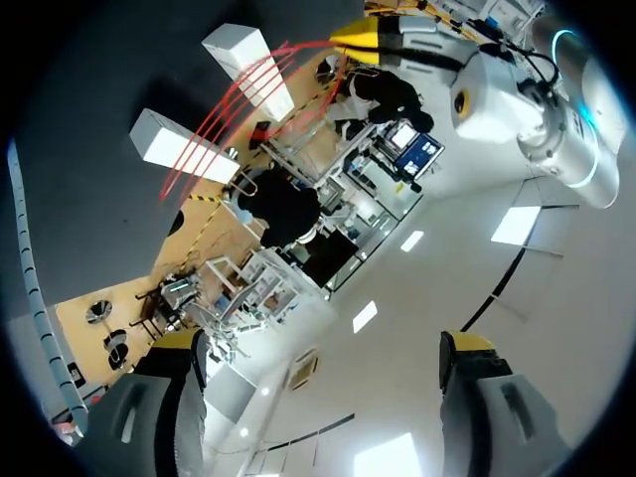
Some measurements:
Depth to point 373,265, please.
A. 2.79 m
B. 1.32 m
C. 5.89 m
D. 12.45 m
C.
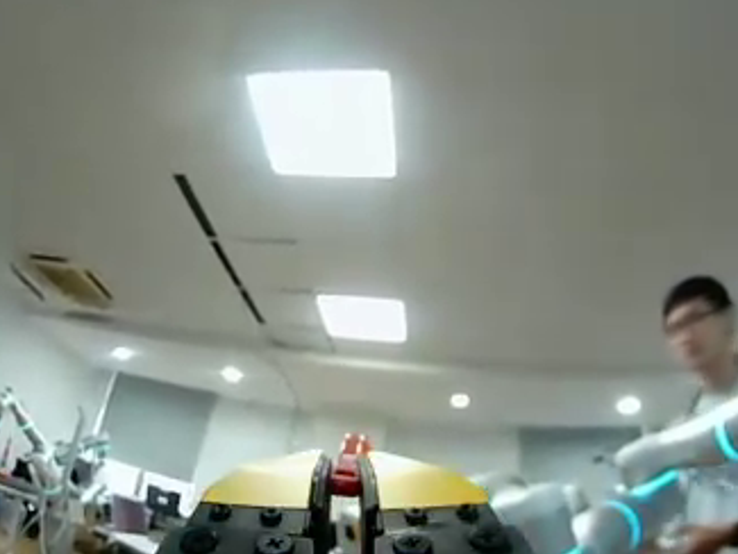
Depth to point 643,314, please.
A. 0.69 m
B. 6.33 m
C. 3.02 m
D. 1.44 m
C.
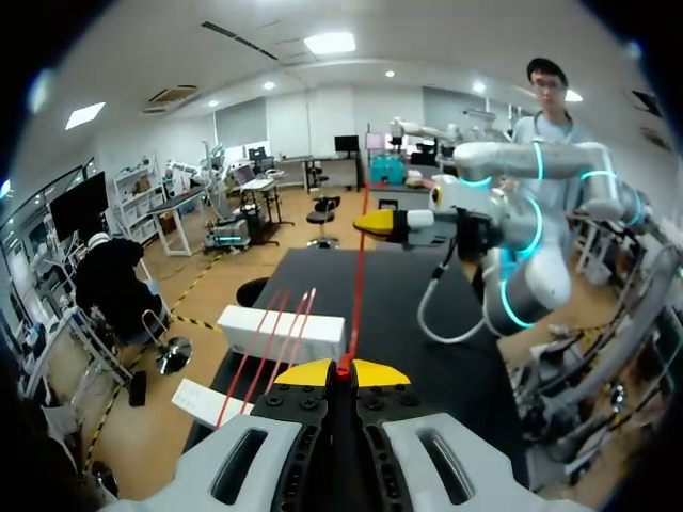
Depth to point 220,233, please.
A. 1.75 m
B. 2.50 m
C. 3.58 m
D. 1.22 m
B.
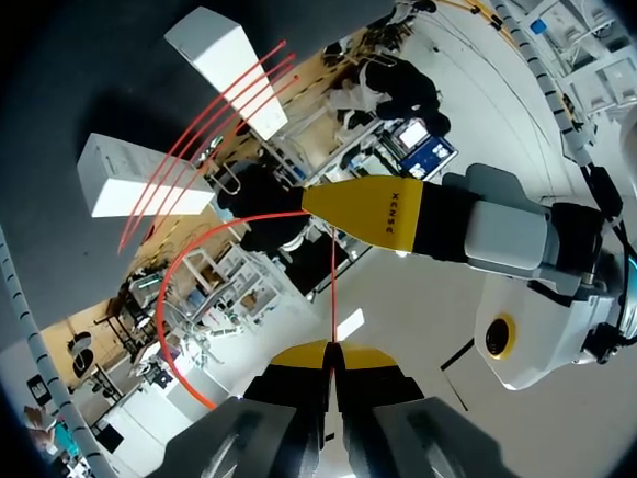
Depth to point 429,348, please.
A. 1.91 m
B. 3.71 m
A.
